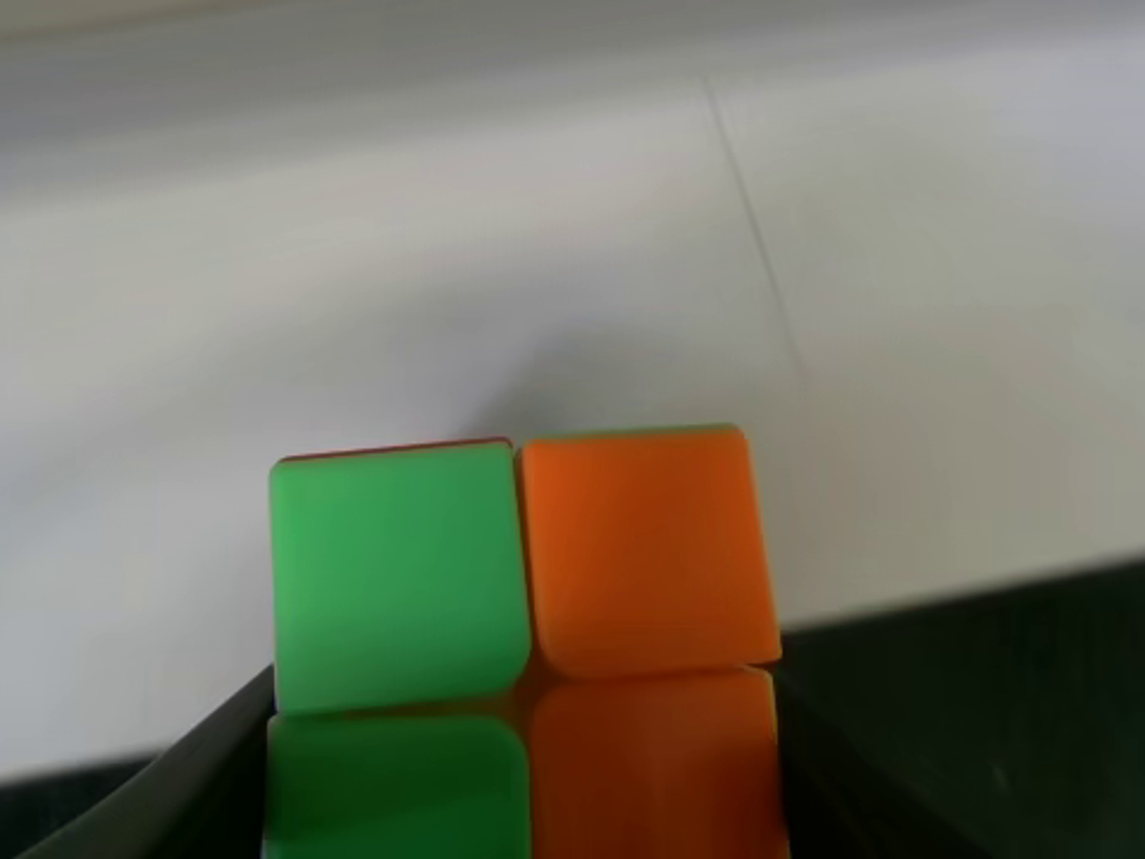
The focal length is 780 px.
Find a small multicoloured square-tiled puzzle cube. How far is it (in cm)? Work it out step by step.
Pixel: (552, 569)
Opposite edges: (277, 643), (776, 643)
Apparent span = 776 − 277 = 499 px
Physical span ≈ 5.1 cm
Depth = focal length × physical span ÷ apparent span = 780 × 5.1 ÷ 499 = 8.0 cm
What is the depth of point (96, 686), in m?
0.167
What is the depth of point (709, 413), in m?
0.192
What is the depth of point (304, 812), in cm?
7.4
